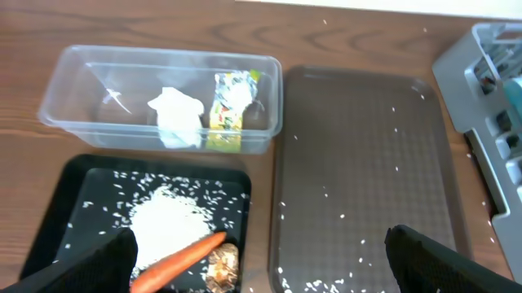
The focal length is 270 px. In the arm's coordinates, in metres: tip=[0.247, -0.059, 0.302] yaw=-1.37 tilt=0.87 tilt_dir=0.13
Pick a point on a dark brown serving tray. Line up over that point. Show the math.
Dark brown serving tray: at (368, 163)
Going straight down, the gripper lands at: (242, 256)
Offset right in the image: about 0.205 m
Offset up in the image: about 0.147 m
Image right, in the arm's axes = (cos(yaw), sin(yaw)) = (cos(-1.37), sin(-1.37)) = (0.199, -0.980)
Image up, in the arm's axes = (-sin(yaw), cos(yaw)) = (0.980, 0.199)
Move = offset right * image right + offset up * image up = 0.205 * (0.199, -0.980) + 0.147 * (0.980, 0.199) = (0.185, -0.172) m
Goal = tip + move = (0.247, -0.059) + (0.185, -0.172) = (0.432, -0.231) m
Distance to move = sqrt(0.185^2 + (-0.172)^2) = 0.253 m
Lined up before the move (within 0.02 m)? 0.253 >= 0.02, so no
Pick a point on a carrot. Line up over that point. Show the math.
Carrot: at (183, 254)
Going straight down, the gripper lands at: (242, 256)
Offset right in the image: about -0.079 m
Offset up in the image: about 0.001 m
Image right, in the arm's axes = (cos(yaw), sin(yaw)) = (cos(-1.37), sin(-1.37)) = (0.199, -0.980)
Image up, in the arm's axes = (-sin(yaw), cos(yaw)) = (0.980, 0.199)
Move = offset right * image right + offset up * image up = -0.079 * (0.199, -0.980) + 0.001 * (0.980, 0.199) = (-0.015, 0.078) m
Goal = tip + move = (0.247, -0.059) + (-0.015, 0.078) = (0.232, 0.019) m
Distance to move = sqrt((-0.015)^2 + 0.078^2) = 0.079 m
Lined up before the move (within 0.02 m)? 0.079 >= 0.02, so no
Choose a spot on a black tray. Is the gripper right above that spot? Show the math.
Black tray: at (73, 203)
Going straight down, the gripper lands at: (242, 256)
Offset right in the image: about -0.249 m
Offset up in the image: about 0.069 m
Image right, in the arm's axes = (cos(yaw), sin(yaw)) = (cos(-1.37), sin(-1.37)) = (0.199, -0.980)
Image up, in the arm's axes = (-sin(yaw), cos(yaw)) = (0.980, 0.199)
Move = offset right * image right + offset up * image up = -0.249 * (0.199, -0.980) + 0.069 * (0.980, 0.199) = (0.018, 0.258) m
Goal = tip + move = (0.247, -0.059) + (0.018, 0.258) = (0.265, 0.199) m
Distance to move = sqrt(0.018^2 + 0.258^2) = 0.259 m
Lined up (within 0.02 m)? 0.259 >= 0.02, so no
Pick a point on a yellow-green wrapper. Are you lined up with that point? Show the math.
Yellow-green wrapper: at (230, 110)
Going straight down, the gripper lands at: (242, 256)
Offset right in the image: about -0.028 m
Offset up in the image: about 0.218 m
Image right, in the arm's axes = (cos(yaw), sin(yaw)) = (cos(-1.37), sin(-1.37)) = (0.199, -0.980)
Image up, in the arm's axes = (-sin(yaw), cos(yaw)) = (0.980, 0.199)
Move = offset right * image right + offset up * image up = -0.028 * (0.199, -0.980) + 0.218 * (0.980, 0.199) = (0.208, 0.071) m
Goal = tip + move = (0.247, -0.059) + (0.208, 0.071) = (0.455, 0.012) m
Distance to move = sqrt(0.208^2 + 0.071^2) = 0.220 m
Lined up (within 0.02 m)? 0.220 >= 0.02, so no
